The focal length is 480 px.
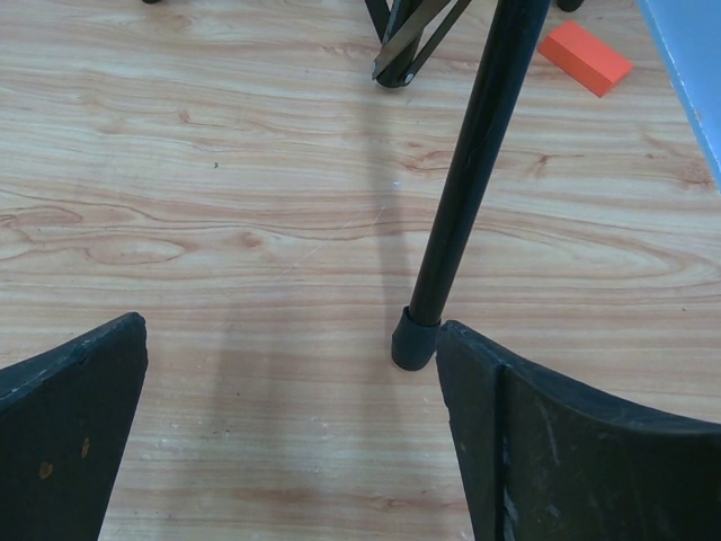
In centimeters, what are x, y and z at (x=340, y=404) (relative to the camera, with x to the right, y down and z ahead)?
(-0.9, 5.5, 20.1)

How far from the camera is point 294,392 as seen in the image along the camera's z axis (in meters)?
0.200

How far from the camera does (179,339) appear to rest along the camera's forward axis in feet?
0.655

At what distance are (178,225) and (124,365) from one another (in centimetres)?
11.1

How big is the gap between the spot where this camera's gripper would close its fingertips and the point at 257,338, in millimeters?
64

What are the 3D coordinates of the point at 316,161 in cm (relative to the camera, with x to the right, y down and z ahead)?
(-2.4, -5.7, 25.3)

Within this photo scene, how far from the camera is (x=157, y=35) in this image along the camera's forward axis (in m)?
0.273

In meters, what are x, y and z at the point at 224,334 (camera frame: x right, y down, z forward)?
(-0.059, 0.028, 0.204)

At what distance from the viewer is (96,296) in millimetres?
201

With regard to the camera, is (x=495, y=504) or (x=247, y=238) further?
(x=247, y=238)

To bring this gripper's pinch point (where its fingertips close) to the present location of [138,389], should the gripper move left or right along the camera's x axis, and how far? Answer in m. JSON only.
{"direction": "left", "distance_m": 0.044}

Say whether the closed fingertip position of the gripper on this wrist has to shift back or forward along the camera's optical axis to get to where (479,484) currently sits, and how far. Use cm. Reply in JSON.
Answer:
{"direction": "back", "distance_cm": 3.4}

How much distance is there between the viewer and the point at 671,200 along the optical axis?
0.939 ft

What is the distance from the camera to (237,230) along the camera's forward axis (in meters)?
0.227

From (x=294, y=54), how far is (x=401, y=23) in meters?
0.074

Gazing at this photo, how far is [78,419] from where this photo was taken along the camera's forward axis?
99mm

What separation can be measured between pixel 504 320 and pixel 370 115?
133 millimetres

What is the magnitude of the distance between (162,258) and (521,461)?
0.176m

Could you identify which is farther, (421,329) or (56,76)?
(56,76)

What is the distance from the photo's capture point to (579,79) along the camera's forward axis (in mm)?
315

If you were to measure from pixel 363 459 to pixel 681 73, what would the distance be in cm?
33.2

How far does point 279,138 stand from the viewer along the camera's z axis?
0.840ft

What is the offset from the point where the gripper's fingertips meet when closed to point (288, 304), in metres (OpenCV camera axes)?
(-0.011, -0.002, 0.068)

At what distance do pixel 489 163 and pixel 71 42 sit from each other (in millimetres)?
250

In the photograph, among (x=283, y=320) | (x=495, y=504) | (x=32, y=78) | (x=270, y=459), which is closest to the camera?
(x=495, y=504)

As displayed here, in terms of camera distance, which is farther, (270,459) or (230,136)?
(230,136)

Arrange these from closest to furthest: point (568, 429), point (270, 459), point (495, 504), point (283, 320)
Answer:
point (568, 429)
point (495, 504)
point (270, 459)
point (283, 320)
